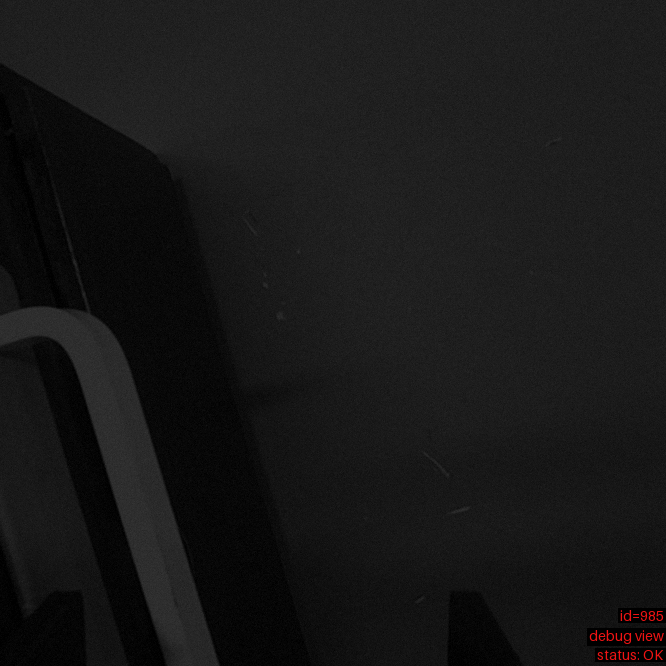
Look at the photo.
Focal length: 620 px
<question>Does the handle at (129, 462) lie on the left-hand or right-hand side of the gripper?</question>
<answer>Left.</answer>
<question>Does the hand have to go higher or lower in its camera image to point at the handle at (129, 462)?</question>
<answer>Up.</answer>
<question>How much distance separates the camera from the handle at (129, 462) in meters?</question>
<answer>0.142m.</answer>
